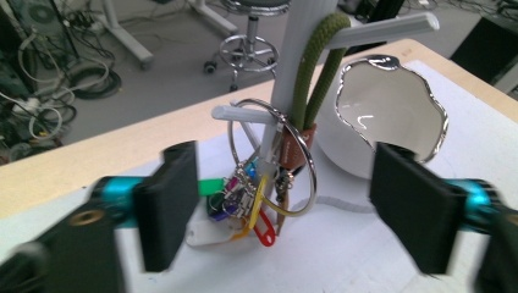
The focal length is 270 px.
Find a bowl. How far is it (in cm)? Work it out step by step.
Position in the image: (381, 106)
Opposite edges: (355, 175), (408, 69)
Size in pixels = sqrt((408 - 355)^2 + (175 - 69)^2) = 119 px
Real size: about 13.2 cm
Distance from the camera = focal length * real size / size in pixels = 270 * 13.2 / 119 = 29.9 cm
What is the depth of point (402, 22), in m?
0.091
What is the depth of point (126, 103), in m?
1.237
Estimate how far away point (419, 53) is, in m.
0.583
